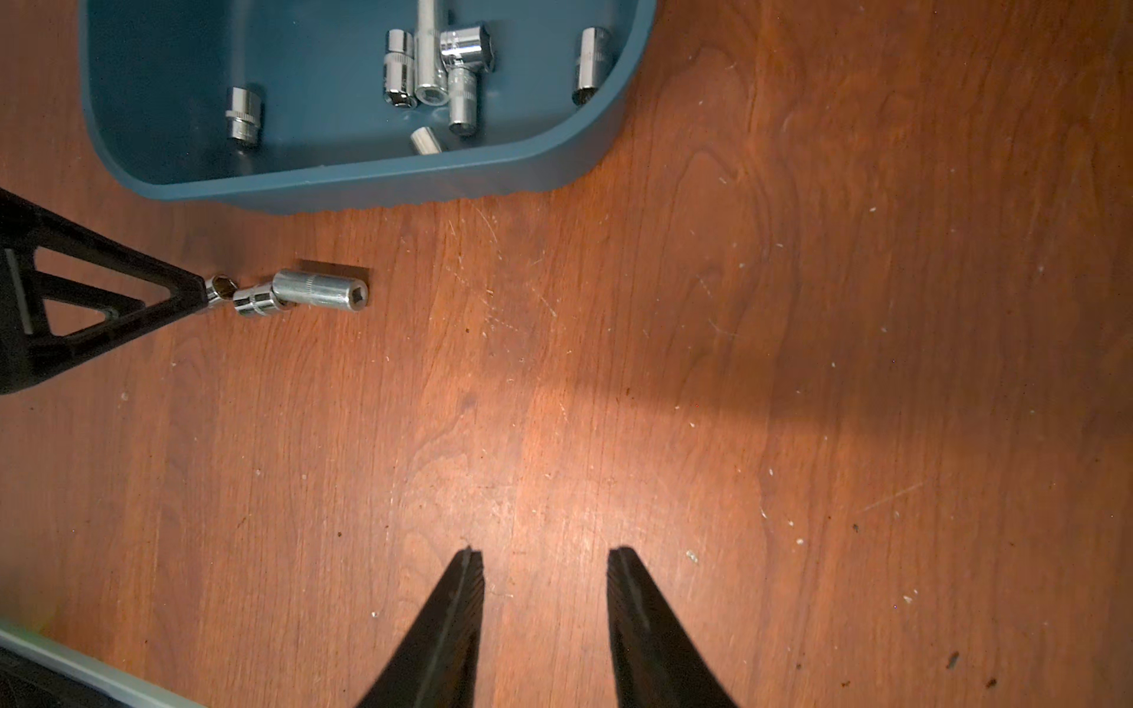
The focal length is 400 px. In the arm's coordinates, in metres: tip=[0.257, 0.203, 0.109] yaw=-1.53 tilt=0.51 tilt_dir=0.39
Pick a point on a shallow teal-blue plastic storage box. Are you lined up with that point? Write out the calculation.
Shallow teal-blue plastic storage box: at (163, 52)
Where the gripper would land: (594, 465)
Error right in the image ≈ -0.214 m
Error up in the image ≈ 0.190 m
Image right, in the arm's axes = (cos(yaw), sin(yaw)) = (cos(-1.53), sin(-1.53)) = (0.041, -0.999)
Image up, in the arm's axes = (-sin(yaw), cos(yaw)) = (0.999, 0.041)
Move = error right × image right + error up × image up = -0.214 × (0.041, -0.999) + 0.190 × (0.999, 0.041) = (0.181, 0.222) m
Goal = tip + move = (0.257, 0.203) + (0.181, 0.222) = (0.438, 0.425) m
Distance to move = √(0.181² + 0.222²) = 0.286 m
Lined up (within 0.02 m)? 0.286 ≥ 0.02, so no
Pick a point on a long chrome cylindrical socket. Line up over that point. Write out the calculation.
Long chrome cylindrical socket: at (304, 288)
Where the gripper would land: (594, 465)
Error right in the image ≈ -0.151 m
Error up in the image ≈ 0.081 m
Image right, in the arm's axes = (cos(yaw), sin(yaw)) = (cos(-1.53), sin(-1.53)) = (0.041, -0.999)
Image up, in the arm's axes = (-sin(yaw), cos(yaw)) = (0.999, 0.041)
Move = error right × image right + error up × image up = -0.151 × (0.041, -0.999) + 0.081 × (0.999, 0.041) = (0.075, 0.154) m
Goal = tip + move = (0.257, 0.203) + (0.075, 0.154) = (0.332, 0.357) m
Distance to move = √(0.075² + 0.154²) = 0.171 m
Lined up to begin with (within 0.02 m)? 0.171 ≥ 0.02, so no
